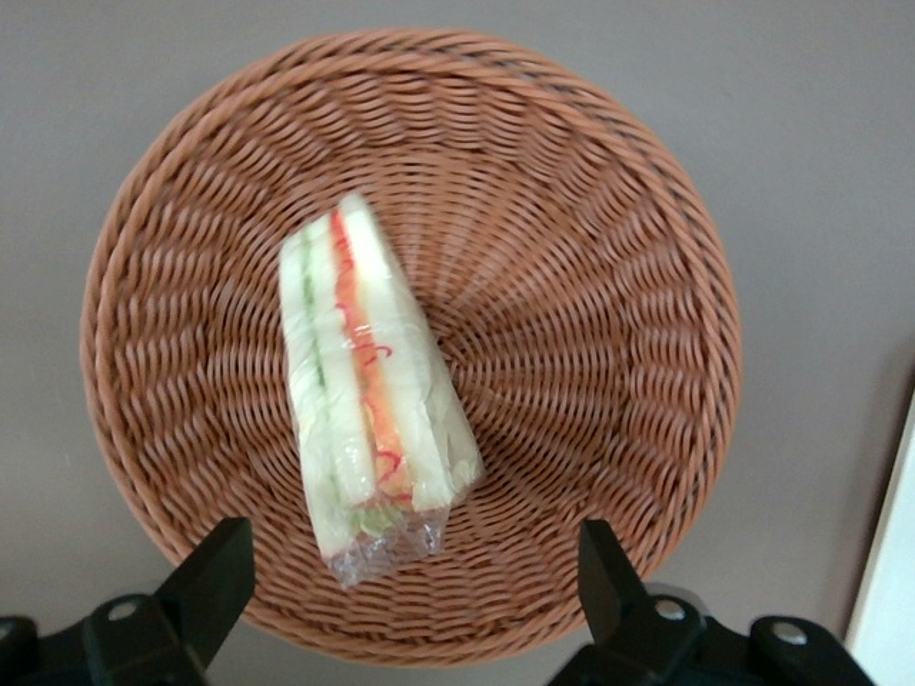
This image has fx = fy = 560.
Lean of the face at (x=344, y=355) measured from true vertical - 46 degrees
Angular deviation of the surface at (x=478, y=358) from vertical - 86 degrees
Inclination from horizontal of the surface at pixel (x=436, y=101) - 63 degrees
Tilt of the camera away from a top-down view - 12 degrees
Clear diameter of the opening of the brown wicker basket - 27.3 cm
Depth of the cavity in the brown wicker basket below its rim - 4.7 cm
